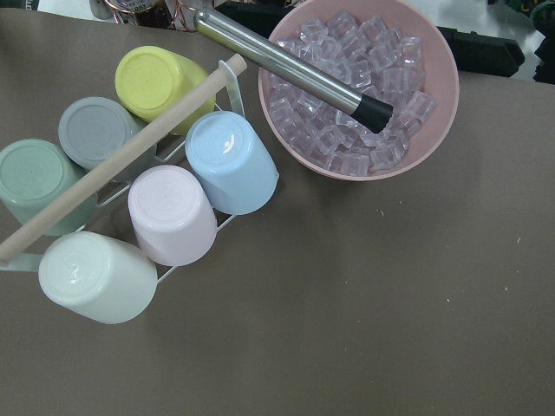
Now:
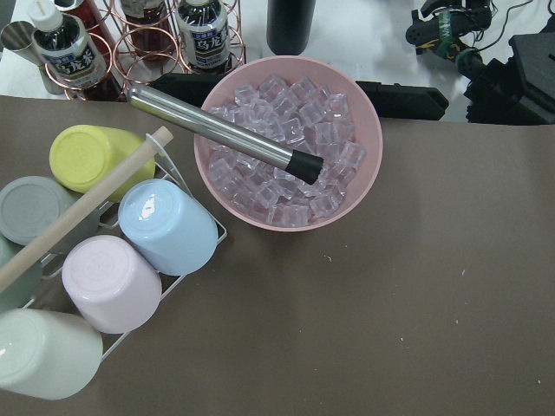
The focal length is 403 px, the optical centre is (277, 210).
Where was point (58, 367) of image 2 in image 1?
[119, 293]
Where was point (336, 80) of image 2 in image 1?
[413, 21]
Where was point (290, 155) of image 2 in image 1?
[358, 100]
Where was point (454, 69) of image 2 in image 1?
[527, 24]
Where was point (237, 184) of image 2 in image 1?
[296, 126]
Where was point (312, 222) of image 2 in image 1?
[372, 173]
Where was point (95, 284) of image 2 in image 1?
[161, 214]
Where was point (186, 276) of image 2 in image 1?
[237, 216]
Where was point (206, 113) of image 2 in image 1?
[276, 46]
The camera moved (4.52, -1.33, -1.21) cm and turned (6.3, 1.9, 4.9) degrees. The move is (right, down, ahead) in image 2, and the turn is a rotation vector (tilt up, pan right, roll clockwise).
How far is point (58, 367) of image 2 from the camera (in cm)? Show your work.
In image 1: (119, 293)
Lens distortion: small
Corrected for the turn = (119, 293) rotated by (-6.3, -1.9, -4.9) degrees = (108, 357)
Disparity in x = 108 − 58 = 50 px
Pixels from centre = 108 − 277 = -169 px
Depth = (focal length × move right − pixels from centre × move ahead) / disparity = (403 × 4.52 − (-169) × (-1.21)) / 50 = (1821.56 − 204.49) / 50 = 1617.07 / 50 = 32.3 cm
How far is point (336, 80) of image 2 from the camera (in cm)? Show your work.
In image 1: (413, 21)
Lens distortion: small
Corrected for the turn = (413, 21) rotated by (-6.3, -1.9, -4.9) degrees = (379, 64)
Disparity in x = 379 − 336 = 43 px
Pixels from centre = 379 − 277 = 102 px
Depth = (focal length × move right − pixels from centre × move ahead) / disparity = (403 × 4.52 − 102 × (-1.21)) / 43 = (1821.56 − (-123.42)) / 43 = 1944.98 / 43 = 45.2 cm
